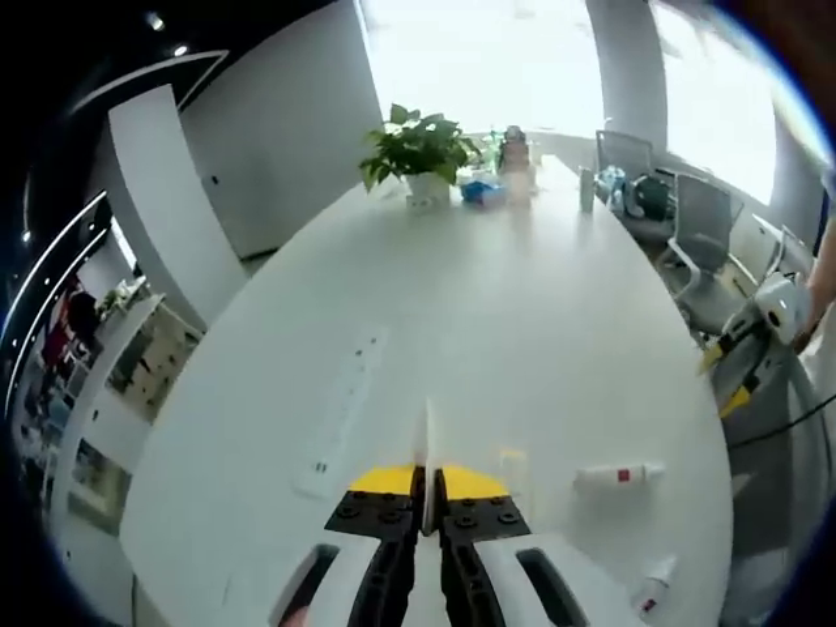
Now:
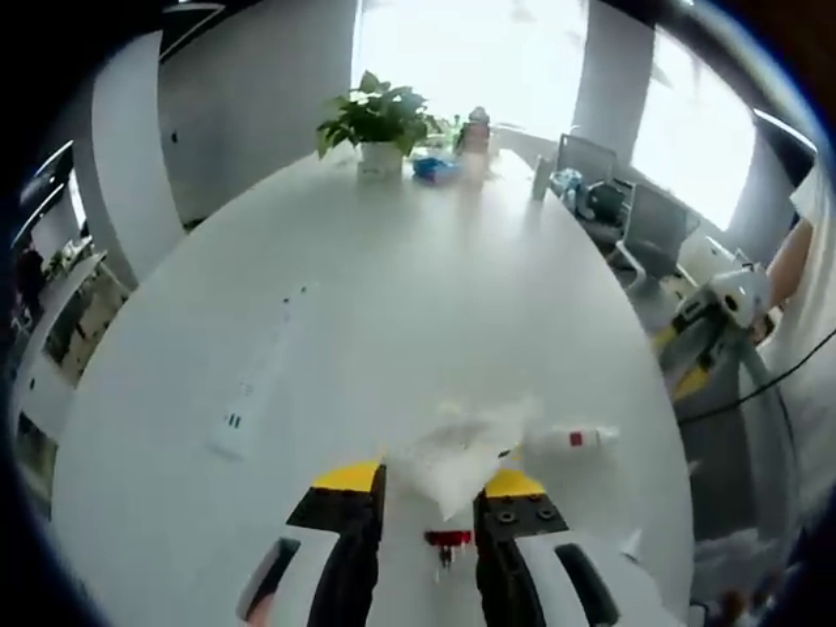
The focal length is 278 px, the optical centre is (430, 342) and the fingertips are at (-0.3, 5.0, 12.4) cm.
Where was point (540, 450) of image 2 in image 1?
[590, 486]
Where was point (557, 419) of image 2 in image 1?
[608, 456]
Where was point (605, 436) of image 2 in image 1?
[651, 471]
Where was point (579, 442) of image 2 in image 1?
[626, 478]
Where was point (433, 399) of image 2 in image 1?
[498, 438]
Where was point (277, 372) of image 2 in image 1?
[356, 419]
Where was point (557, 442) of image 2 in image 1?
[605, 479]
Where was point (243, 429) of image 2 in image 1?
[328, 473]
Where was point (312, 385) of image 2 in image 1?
[390, 431]
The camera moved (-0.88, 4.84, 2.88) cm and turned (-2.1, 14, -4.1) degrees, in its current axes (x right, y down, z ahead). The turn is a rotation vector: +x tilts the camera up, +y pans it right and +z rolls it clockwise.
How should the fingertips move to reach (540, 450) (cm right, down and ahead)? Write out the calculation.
In image 1: (590, 486)
Lens distortion: too large to triangulate
Depth ≈ 23.8 cm
Right of the camera ≈ 10.5 cm
Down from the camera ≈ 10.4 cm
Offset = (right, down, depth) - fingertips = (10.5, 10.4, 23.8) - (-0.3, 5.0, 12.4) = (10.8, 5.4, 11.4) cm
Between the fingers? no
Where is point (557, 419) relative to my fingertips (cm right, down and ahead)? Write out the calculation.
In image 1: (608, 456)
Lens distortion: too large to triangulate
Depth ≈ 28.6 cm
Right of the camera ≈ 14.5 cm
Down from the camera ≈ 8.9 cm
Offset = (right, down, depth) - fingertips = (14.5, 8.9, 28.6) - (-0.3, 5.0, 12.4) = (14.8, 3.9, 16.2) cm
Between the fingers? no
